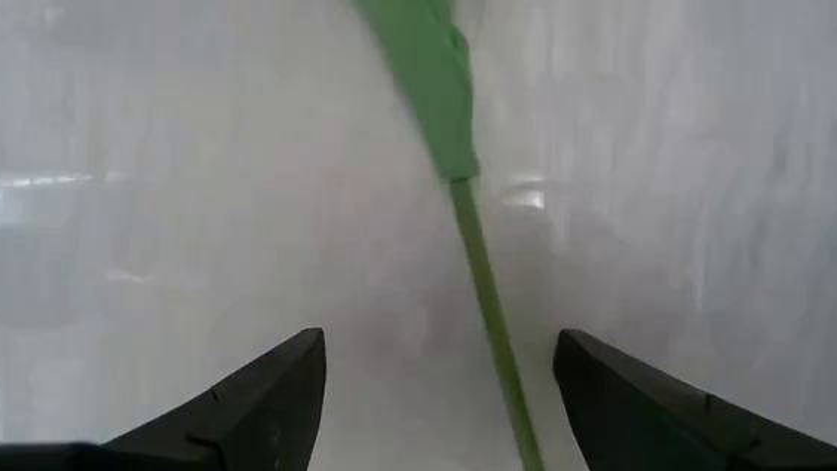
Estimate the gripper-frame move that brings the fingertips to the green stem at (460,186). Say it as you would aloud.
Right: zero centimetres, up: four centimetres, forward: one centimetre.

